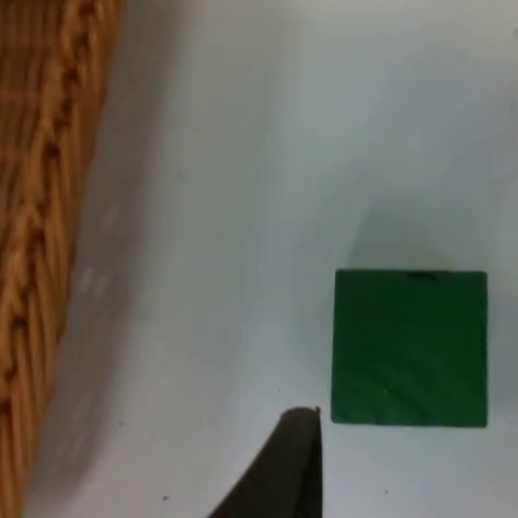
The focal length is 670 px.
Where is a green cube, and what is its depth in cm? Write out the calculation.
Position in the image: (410, 329)
Edges: (333, 346), (486, 349)
Size in pixels = sqrt((486 - 333)^2 + (349 - 346)^2) = 153 px
Actual size ≈ 4.9 cm
Depth = focal length * actual size / size in pixels = 670 * 4.9 / 153 = 21.5 cm
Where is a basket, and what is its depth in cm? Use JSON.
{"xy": [69, 38], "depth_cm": 21.5}
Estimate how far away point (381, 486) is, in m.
0.26
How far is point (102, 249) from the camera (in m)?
0.27
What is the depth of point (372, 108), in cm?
27.7
